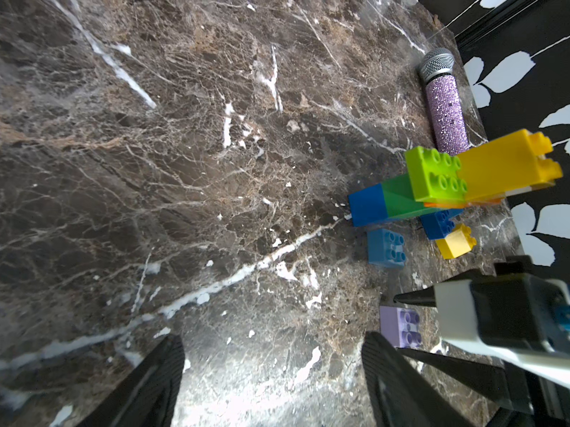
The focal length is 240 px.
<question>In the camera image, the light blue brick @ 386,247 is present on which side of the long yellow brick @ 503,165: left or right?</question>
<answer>left</answer>
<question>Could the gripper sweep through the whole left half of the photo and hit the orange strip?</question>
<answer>no</answer>
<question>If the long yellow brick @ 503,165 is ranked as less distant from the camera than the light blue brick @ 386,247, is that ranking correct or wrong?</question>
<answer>correct</answer>
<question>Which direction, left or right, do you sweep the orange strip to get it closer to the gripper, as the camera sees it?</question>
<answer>left</answer>
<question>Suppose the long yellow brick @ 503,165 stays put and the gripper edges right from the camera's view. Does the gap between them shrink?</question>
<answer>yes</answer>
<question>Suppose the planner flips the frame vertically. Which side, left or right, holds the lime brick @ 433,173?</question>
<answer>right</answer>
